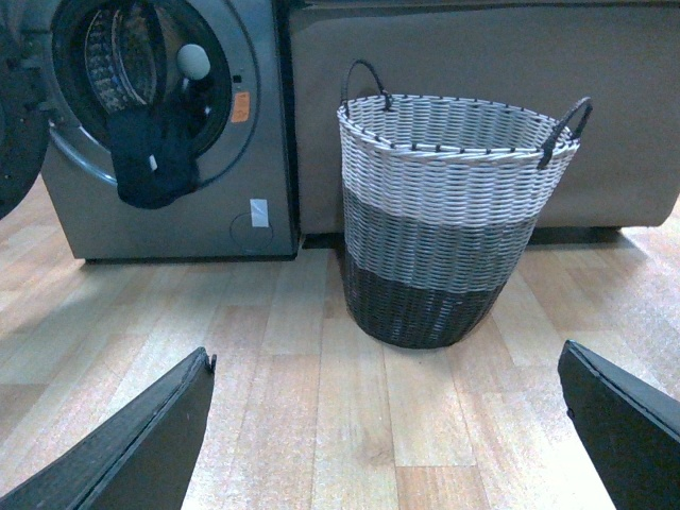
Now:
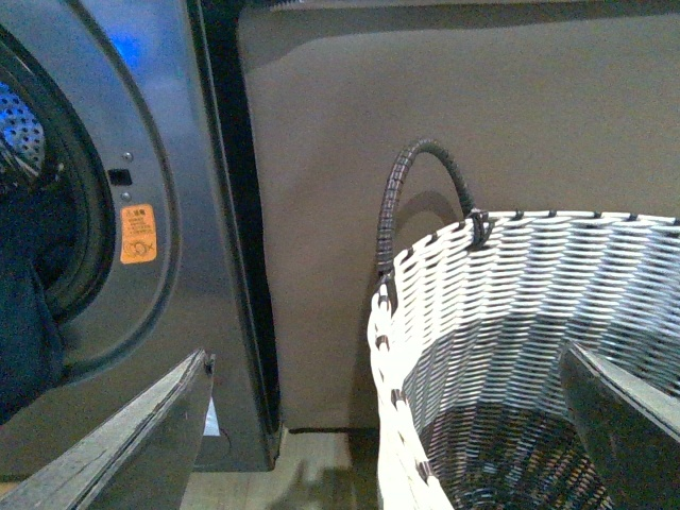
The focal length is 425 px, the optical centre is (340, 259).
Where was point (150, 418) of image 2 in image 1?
on the gripper
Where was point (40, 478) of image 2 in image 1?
on the gripper
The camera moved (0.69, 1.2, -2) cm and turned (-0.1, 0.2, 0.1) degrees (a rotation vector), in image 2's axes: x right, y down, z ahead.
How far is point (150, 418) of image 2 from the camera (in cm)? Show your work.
In image 1: it moves with the camera, so can't triangulate
Estimated depth ≈ 7.4 cm
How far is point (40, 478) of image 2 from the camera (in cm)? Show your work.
In image 1: it moves with the camera, so can't triangulate
Estimated depth ≈ 6.2 cm
